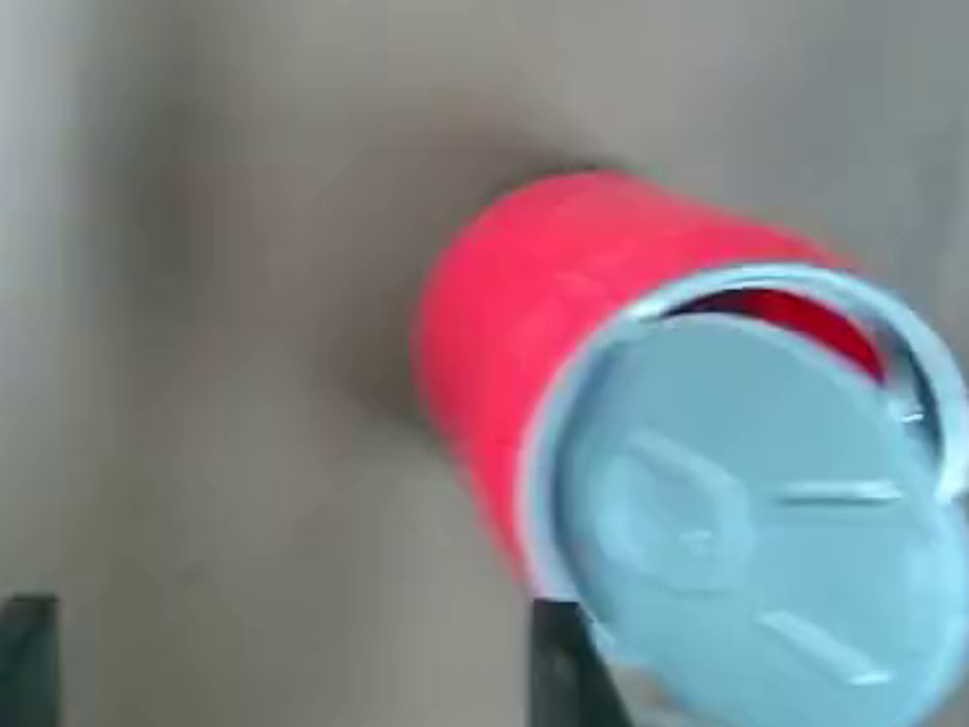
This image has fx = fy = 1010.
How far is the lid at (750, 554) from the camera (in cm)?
36.1
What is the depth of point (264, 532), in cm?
58.1
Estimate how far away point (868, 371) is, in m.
0.365
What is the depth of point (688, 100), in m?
0.549
